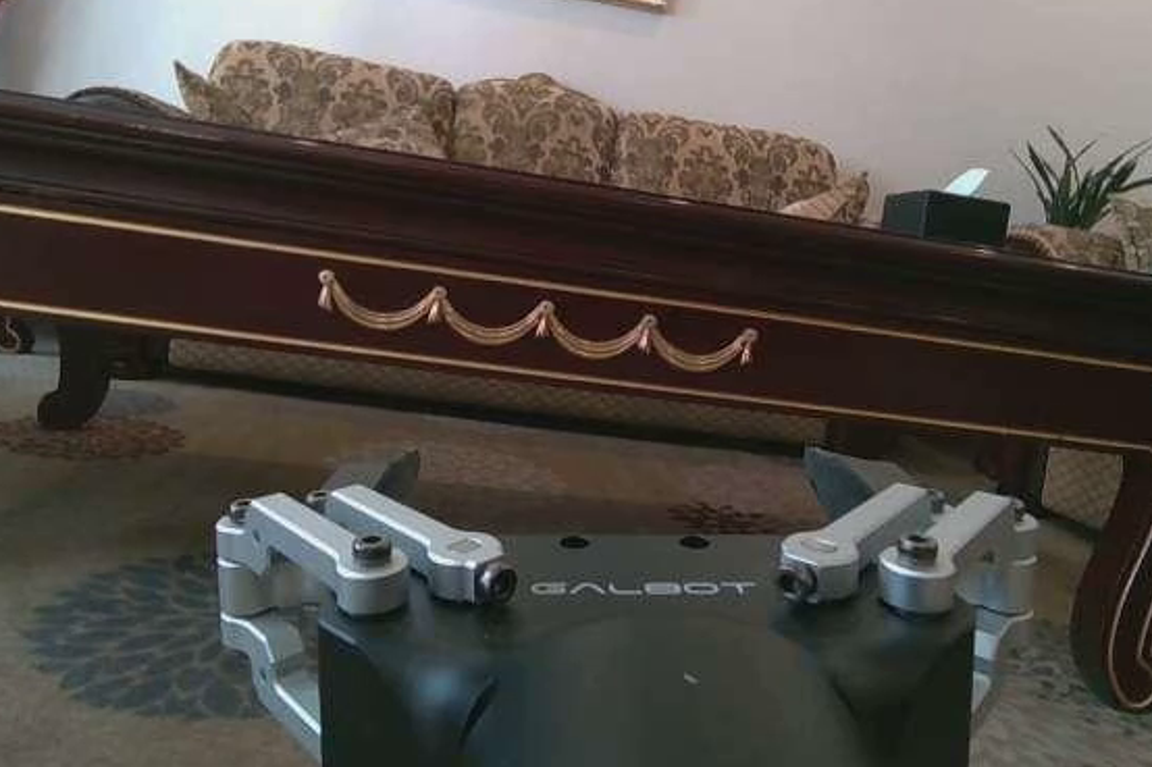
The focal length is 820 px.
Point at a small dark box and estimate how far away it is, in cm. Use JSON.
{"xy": [938, 215], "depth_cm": 107.5}
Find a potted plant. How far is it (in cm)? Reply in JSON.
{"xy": [1076, 194], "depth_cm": 285.1}
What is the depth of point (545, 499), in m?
1.439
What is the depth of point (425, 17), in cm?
283.1
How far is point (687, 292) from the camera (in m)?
0.850
